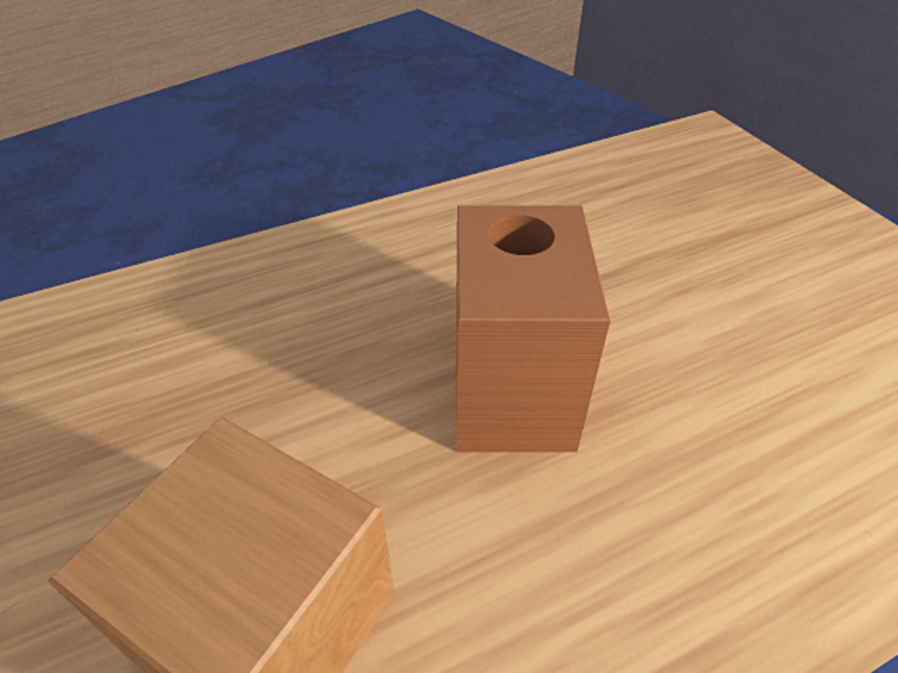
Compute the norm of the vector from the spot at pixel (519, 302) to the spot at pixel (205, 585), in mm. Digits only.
121

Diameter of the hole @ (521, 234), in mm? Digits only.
24

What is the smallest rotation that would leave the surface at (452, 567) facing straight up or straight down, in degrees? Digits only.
0

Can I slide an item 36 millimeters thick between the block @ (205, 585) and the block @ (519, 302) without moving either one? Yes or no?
Yes

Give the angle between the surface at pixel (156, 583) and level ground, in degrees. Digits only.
0

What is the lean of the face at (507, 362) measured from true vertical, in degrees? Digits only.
0

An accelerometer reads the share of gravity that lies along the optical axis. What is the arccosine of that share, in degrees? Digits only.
44

